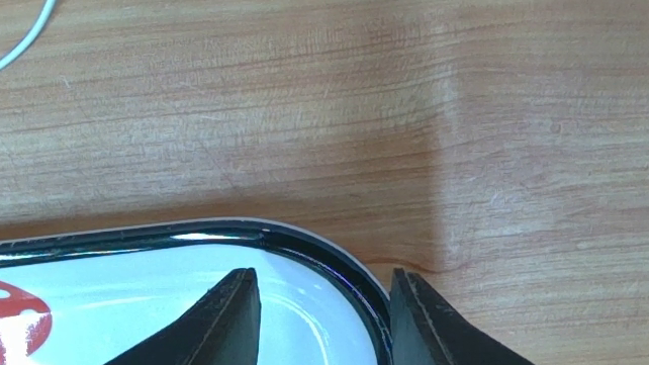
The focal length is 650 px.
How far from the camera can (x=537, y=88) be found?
0.539 ft

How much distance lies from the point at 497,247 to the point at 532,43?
0.053m

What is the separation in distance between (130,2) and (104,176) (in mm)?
46

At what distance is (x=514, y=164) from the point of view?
0.168 m

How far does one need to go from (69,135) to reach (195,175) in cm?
3.6

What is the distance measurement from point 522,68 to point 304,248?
0.230 ft

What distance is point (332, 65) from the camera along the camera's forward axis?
16.7cm

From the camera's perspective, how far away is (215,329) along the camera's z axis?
10.2cm

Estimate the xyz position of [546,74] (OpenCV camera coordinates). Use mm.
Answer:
(55, -27, 163)

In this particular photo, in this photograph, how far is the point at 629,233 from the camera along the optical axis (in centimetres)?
16.9

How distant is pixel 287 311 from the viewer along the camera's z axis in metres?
0.174

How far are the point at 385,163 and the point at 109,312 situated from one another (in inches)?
3.43

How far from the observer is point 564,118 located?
165mm

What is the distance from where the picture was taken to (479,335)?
9.9 centimetres

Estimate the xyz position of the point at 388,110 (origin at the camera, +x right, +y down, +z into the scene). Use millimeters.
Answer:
(16, -18, 168)

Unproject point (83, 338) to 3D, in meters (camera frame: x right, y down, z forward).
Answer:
(-0.069, 0.044, 0.183)

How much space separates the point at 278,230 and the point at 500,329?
0.068m

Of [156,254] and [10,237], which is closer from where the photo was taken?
[156,254]

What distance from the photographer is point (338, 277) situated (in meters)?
0.159

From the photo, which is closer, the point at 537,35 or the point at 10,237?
the point at 537,35
